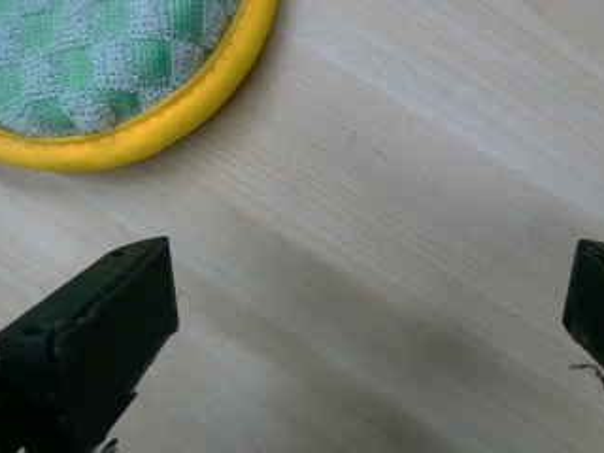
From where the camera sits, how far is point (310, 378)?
126 mm

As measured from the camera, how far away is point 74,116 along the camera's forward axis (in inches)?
4.45

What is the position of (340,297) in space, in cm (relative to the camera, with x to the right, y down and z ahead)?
(1.2, 2.2, 12.7)

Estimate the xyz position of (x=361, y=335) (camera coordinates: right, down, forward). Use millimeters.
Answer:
(19, 33, 126)

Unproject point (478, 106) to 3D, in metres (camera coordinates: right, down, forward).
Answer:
(0.058, -0.039, 0.129)

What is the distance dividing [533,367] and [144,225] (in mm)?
129

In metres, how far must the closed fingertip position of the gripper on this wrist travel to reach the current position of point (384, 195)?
0.026

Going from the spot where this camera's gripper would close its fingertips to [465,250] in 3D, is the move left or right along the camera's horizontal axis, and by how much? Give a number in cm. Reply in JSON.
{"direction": "right", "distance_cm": 3.4}

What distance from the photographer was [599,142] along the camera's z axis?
124 mm

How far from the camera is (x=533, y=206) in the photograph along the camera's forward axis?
0.124 metres

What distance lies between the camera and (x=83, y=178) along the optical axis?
0.140 m

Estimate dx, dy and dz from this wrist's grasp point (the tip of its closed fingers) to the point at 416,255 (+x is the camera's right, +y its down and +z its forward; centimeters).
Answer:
(1.8, 0.3, 1.5)

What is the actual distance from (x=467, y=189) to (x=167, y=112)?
0.093 meters

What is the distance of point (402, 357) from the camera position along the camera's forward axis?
0.124 metres

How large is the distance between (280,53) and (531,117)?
0.280 ft

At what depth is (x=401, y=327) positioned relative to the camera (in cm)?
12.5

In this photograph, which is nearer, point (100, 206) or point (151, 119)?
point (151, 119)

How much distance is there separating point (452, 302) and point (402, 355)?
22 millimetres

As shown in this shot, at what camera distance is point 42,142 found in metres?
0.120

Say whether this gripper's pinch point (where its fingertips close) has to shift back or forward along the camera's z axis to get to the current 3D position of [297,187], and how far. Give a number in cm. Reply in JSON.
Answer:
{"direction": "forward", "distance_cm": 2.1}

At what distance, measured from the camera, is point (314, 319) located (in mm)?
128

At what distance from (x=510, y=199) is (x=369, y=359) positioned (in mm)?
67

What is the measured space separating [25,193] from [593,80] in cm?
19.1
